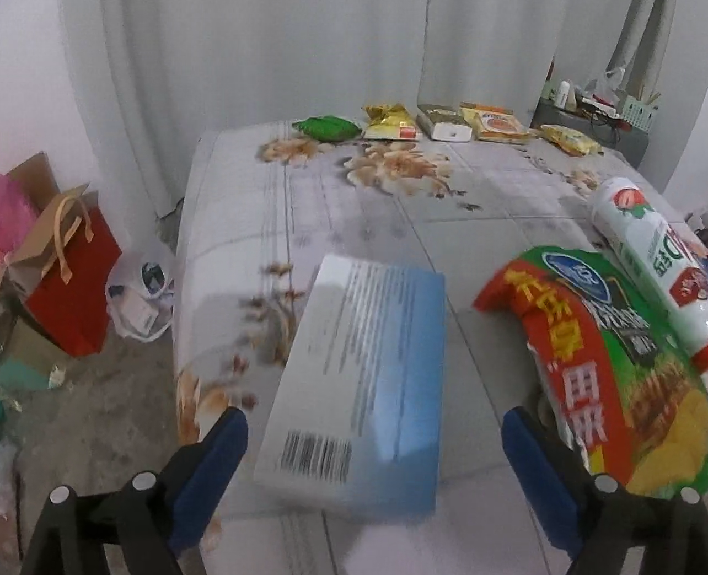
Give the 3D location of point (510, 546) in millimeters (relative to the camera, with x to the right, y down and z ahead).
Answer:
(74, 122, 114)

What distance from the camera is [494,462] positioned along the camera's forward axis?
146 mm

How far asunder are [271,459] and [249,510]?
0.04m

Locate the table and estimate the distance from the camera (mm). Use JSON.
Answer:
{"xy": [316, 211], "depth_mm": 290}

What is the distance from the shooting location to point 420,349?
6.24 inches

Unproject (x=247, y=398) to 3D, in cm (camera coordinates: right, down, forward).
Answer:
(-5.9, 5.9, 17.3)

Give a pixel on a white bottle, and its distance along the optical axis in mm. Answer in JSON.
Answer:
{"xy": [652, 261], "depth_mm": 202}

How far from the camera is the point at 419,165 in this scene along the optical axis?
352mm

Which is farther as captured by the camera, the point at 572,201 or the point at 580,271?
the point at 572,201

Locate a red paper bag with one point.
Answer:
(73, 283)

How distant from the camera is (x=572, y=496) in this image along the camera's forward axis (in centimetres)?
5.5

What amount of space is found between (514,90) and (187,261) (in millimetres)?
1102

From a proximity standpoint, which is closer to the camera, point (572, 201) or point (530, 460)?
point (530, 460)

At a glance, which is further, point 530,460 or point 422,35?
point 422,35

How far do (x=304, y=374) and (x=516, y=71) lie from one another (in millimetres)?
1150

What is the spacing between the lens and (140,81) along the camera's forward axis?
72.1 cm

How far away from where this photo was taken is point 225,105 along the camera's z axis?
0.85 meters

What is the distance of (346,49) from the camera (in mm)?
804

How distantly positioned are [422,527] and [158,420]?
27.40 inches

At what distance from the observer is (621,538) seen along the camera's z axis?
0.04 meters
